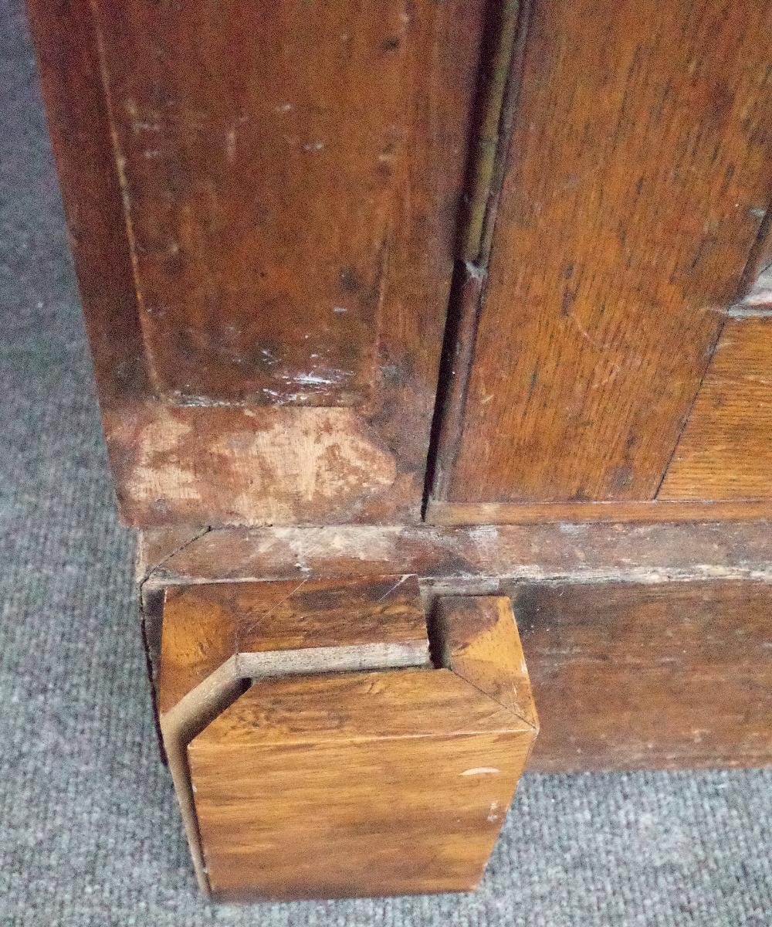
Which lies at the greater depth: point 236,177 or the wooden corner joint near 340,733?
The wooden corner joint near 340,733

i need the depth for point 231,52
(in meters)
0.354 m

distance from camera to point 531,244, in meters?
0.395 m

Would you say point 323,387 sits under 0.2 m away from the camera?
No

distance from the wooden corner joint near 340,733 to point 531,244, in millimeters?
162 mm

